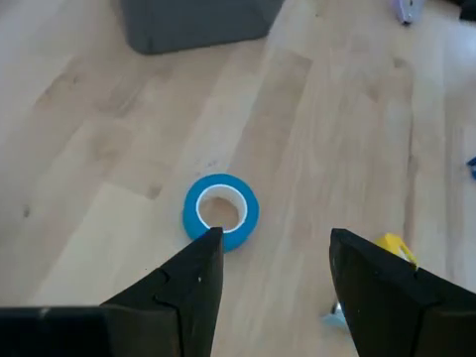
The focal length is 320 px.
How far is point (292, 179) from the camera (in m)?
0.318
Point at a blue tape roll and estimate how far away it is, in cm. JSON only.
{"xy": [220, 184], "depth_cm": 27.1}
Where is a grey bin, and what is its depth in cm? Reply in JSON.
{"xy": [170, 25], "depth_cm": 32.3}
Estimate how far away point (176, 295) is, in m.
0.063
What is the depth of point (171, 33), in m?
0.333
